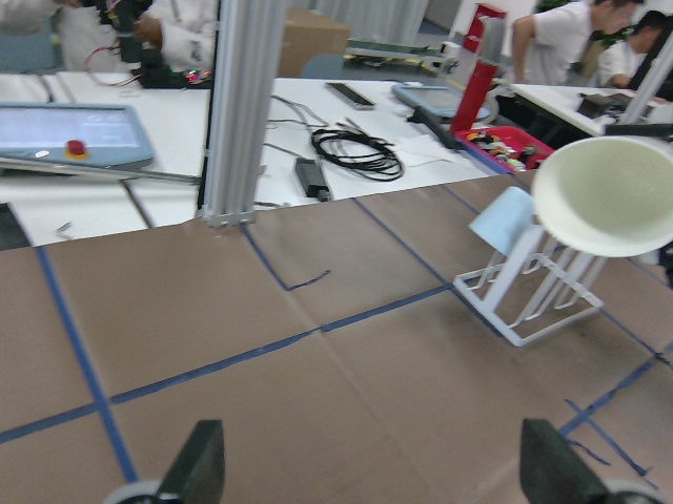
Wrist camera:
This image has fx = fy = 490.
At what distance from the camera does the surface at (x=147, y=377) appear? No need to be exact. 0.46 meters
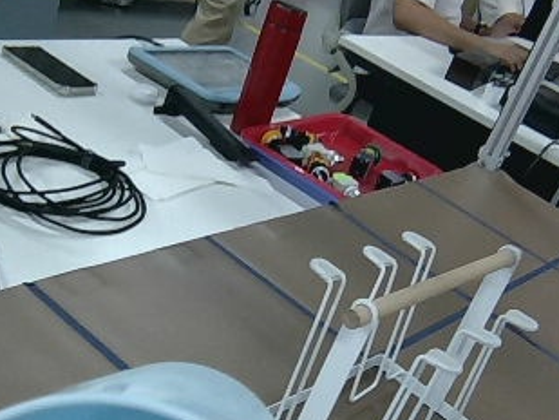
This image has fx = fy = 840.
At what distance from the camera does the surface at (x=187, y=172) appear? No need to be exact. 1.26 meters
